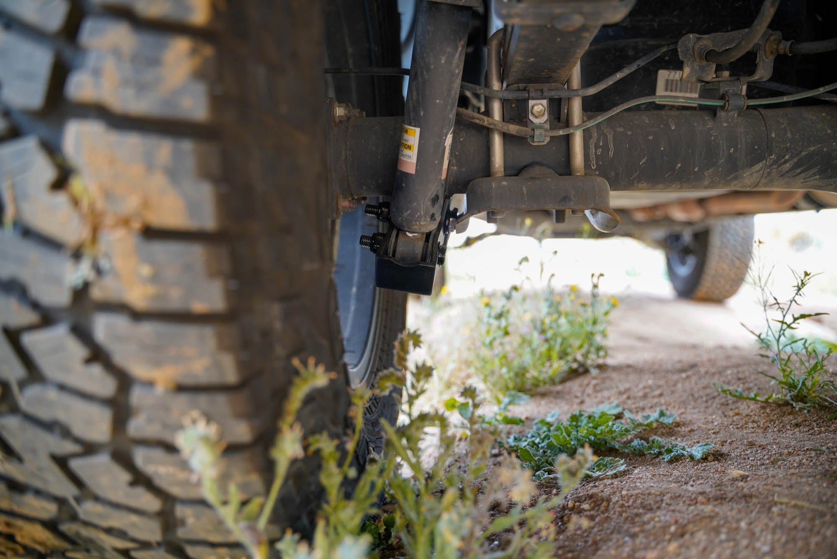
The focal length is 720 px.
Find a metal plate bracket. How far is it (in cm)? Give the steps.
Position in the image: (537, 192)
Edges: (465, 194), (609, 192)
Size in pixels = √((609 - 465)² + (194 - 192)²) = 144 px
Actual size ≈ 15.4 cm
Depth = focal length × actual size / size in pixels = 720 × 15.4 / 144 = 77.0 cm
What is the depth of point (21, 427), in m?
0.565
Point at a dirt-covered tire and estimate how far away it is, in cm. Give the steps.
Position in the image: (711, 259)
Edges: (674, 287), (752, 227)
Size in pixels = √((752 - 674)² + (287 - 227)²) = 98 px
Actual size ≈ 30.1 cm
Depth = focal length × actual size / size in pixels = 720 × 30.1 / 98 = 221.1 cm
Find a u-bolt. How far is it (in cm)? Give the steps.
Position in the image: (496, 110)
Edges: (494, 32), (497, 218)
Size in pixels = √((497 - 494)² + (218 - 32)²) = 186 px
Actual size ≈ 20.5 cm
Depth = focal length × actual size / size in pixels = 720 × 20.5 / 186 = 79.4 cm
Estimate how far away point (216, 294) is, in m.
0.524
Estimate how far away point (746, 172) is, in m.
0.843
